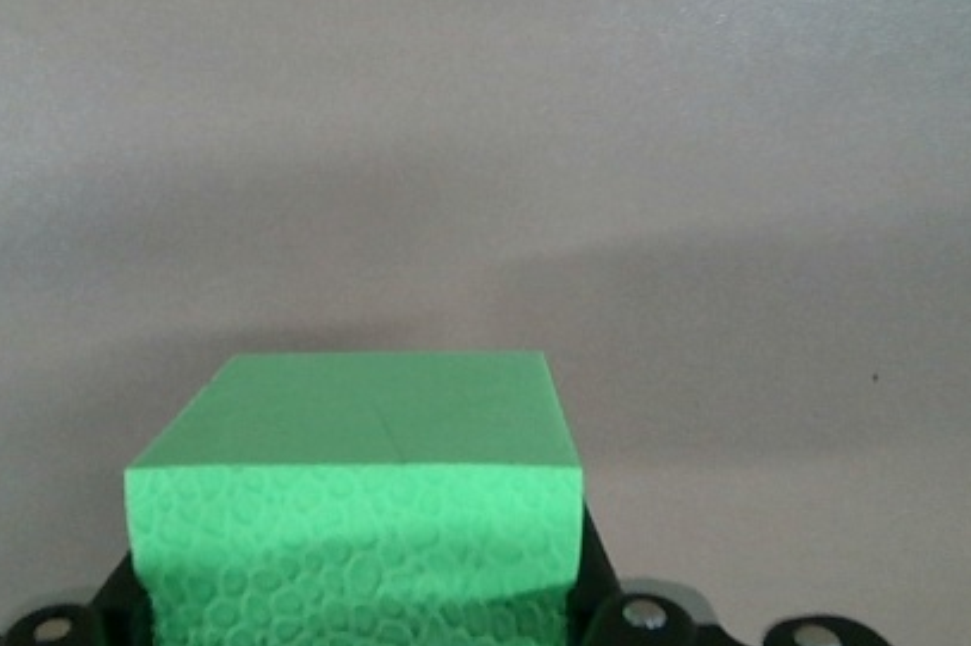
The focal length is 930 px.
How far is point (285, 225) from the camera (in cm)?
26.2
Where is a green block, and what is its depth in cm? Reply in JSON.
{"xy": [359, 523], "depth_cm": 12.1}
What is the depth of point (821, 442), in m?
0.26
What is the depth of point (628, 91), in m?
0.25
